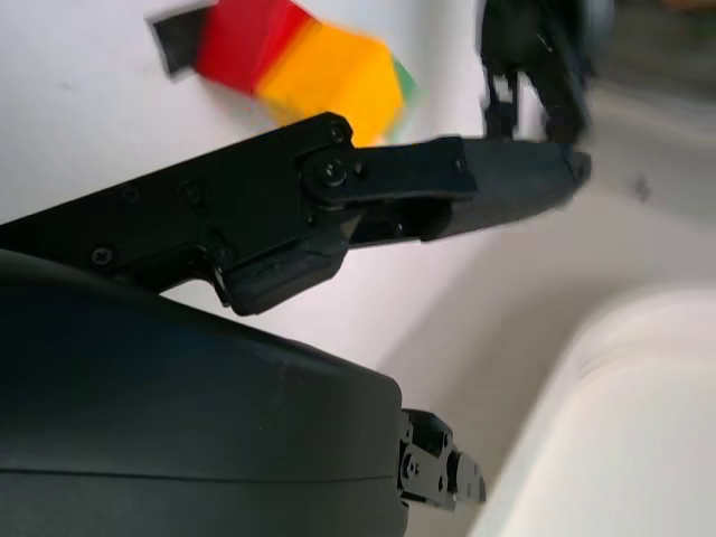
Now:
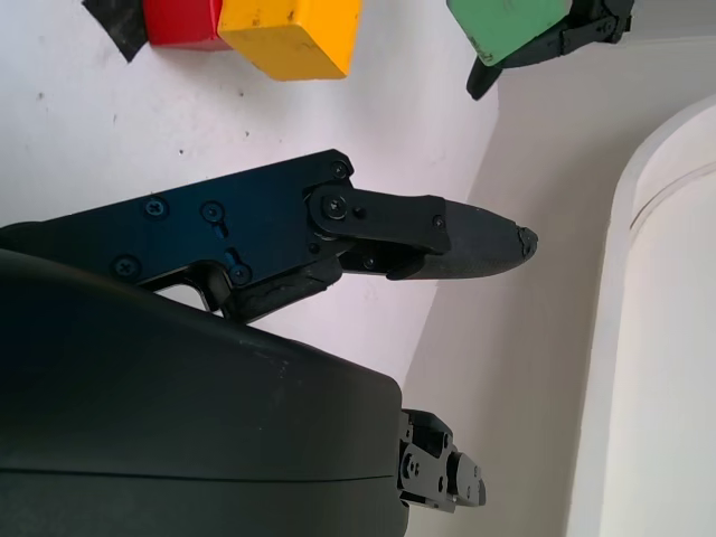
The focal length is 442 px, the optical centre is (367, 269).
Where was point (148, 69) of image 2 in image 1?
[185, 93]
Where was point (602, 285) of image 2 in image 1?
[534, 421]
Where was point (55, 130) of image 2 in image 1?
[70, 120]
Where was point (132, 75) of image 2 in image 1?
[168, 94]
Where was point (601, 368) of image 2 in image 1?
[504, 502]
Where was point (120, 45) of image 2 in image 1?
[168, 65]
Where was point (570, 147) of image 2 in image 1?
[554, 277]
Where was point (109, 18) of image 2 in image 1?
[168, 39]
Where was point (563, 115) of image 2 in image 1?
[559, 246]
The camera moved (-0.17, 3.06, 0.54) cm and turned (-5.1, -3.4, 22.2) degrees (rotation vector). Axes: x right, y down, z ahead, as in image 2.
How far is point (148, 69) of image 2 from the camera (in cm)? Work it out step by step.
Same point in image 1: (185, 93)
Lens distortion: small
Without the rotation = (185, 93) rotated by (5.1, 3.4, -22.2) degrees = (149, 131)
Disparity in y = 131 − 69 = 62 px
Pixels from centre = 131 − 269 = -138 px
Depth = (focal length × move down − pixels from centre × move ahead) / disparity = (442 × 3.06 − (-138) × 0.54) / 62 = (1352.52 − (-74.52)) / 62 = 1427.04 / 62 = 23.0 cm
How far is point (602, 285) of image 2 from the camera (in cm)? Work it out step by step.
Same point in image 1: (534, 421)
Lens distortion: small
Without the rotation = (534, 421) rotated by (5.1, 3.4, -22.2) degrees = (599, 304)
Disparity in y = 304 − 285 = 19 px
Pixels from centre = 304 − 269 = 35 px
Depth = (focal length × move down − pixels from centre × move ahead) / disparity = (442 × 3.06 − 35 × 0.54) / 19 = (1352.52 − 18.9) / 19 = 1333.62 / 19 = 70.2 cm
